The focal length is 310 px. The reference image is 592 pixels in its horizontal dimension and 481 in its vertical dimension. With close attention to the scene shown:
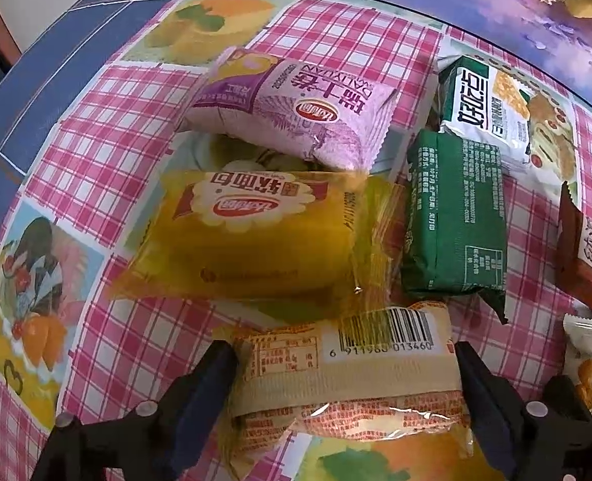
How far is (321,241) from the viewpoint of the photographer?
0.333 ft

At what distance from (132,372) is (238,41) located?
0.224 m

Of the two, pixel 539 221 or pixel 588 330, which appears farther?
pixel 539 221

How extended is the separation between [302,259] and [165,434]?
6.8cm

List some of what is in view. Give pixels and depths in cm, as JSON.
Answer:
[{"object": "purple roll packet", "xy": [289, 115], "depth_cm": 13.0}, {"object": "yellow bread packet", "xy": [248, 238], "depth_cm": 9.6}, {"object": "barcode", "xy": [388, 330], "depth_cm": 9.5}]

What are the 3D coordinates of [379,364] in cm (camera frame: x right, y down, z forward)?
(2.5, 3.8, 8.8)

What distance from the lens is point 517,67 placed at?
184mm

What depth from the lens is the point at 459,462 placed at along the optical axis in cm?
10.4

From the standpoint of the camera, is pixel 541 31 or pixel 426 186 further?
pixel 541 31

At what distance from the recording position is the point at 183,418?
0.224 feet

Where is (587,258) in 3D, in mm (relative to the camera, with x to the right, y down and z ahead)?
(145, 6, 106)

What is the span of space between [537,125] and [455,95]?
0.291ft

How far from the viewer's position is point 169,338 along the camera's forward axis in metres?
0.134

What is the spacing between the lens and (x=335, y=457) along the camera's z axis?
0.112m

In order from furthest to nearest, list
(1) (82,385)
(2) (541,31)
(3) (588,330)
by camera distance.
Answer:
(2) (541,31) → (1) (82,385) → (3) (588,330)

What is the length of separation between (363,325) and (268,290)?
0.035 m

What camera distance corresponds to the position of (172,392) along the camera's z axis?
78 millimetres

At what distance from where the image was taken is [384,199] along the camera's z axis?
145 millimetres
